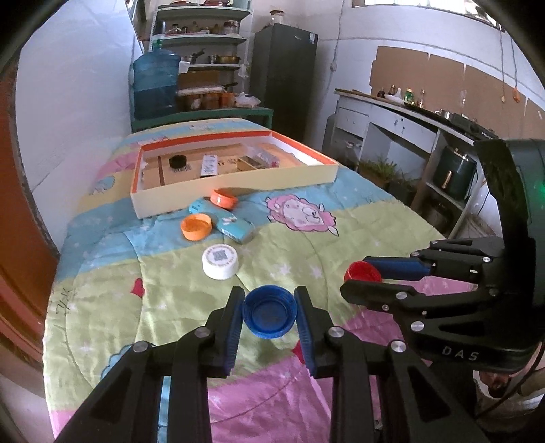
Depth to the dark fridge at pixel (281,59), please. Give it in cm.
About 154.6 centimeters from the camera.
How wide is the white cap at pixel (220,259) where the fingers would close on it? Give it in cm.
About 2.8 centimeters, judging by the image.
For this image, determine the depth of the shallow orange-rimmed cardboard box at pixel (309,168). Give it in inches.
11.2 inches or so.
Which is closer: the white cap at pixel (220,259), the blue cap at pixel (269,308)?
That's the blue cap.
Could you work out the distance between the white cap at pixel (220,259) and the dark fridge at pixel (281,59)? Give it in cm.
Approximately 230.2 centimeters.
